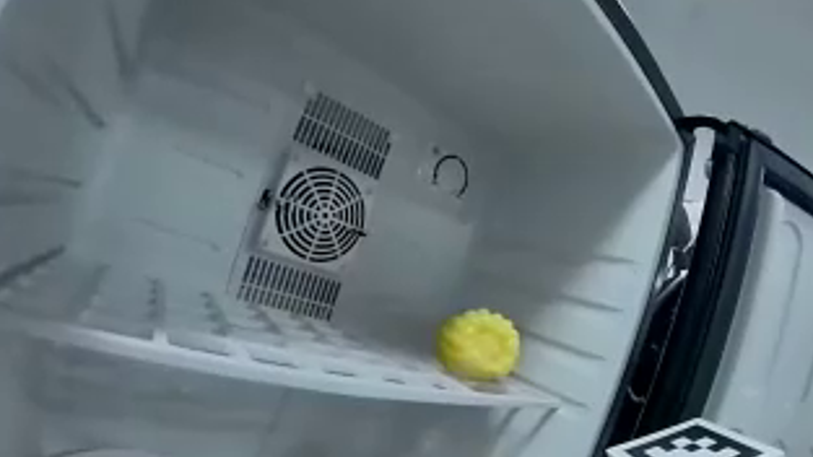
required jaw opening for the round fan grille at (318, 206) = 0.08 meters.
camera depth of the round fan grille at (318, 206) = 0.32 meters.
